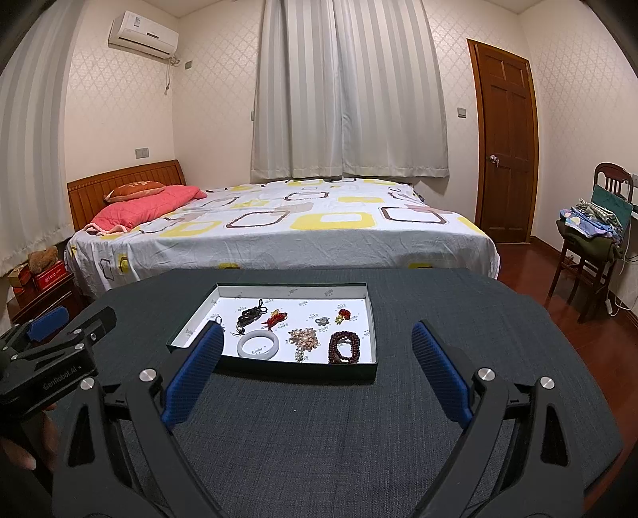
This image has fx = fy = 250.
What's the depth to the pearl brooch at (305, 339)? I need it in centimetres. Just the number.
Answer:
38.5
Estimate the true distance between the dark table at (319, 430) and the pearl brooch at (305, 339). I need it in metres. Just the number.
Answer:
0.167
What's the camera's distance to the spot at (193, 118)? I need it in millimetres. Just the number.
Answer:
1882
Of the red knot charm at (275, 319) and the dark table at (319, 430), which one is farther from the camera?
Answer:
red knot charm
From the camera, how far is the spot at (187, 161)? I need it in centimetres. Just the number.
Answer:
205.8
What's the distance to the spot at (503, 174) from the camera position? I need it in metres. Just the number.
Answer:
1.694
